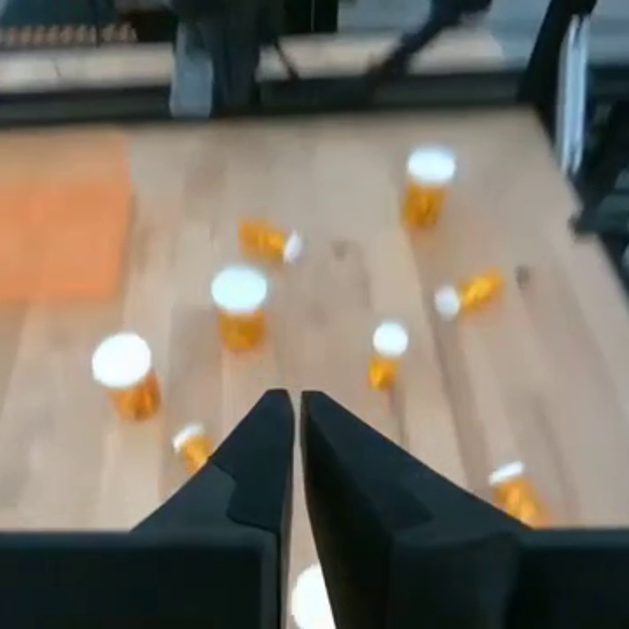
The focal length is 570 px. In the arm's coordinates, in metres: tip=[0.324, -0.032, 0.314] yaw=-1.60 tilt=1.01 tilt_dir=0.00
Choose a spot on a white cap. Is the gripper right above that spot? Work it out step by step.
White cap: at (123, 355)
Where the gripper would land: below the picture
Gap right in the picture ≈ -0.115 m
Gap up in the picture ≈ 0.190 m
Picture right, in the arm's axes = (cos(yaw), sin(yaw)) = (cos(-1.60), sin(-1.60)) = (-0.029, -1.000)
Picture up, in the arm's axes = (-sin(yaw), cos(yaw)) = (1.000, -0.029)
Move = gap right × picture right + gap up × picture up = -0.115 × (-0.029, -1.000) + 0.190 × (1.000, -0.029) = (0.193, 0.109) m
Target = tip + move = (0.324, -0.032) + (0.193, 0.109) = (0.517, 0.077) m
Distance to move = √(0.193² + 0.109²) = 0.222 m
Lined up (within 0.02 m)? 0.222 ≥ 0.02, so no
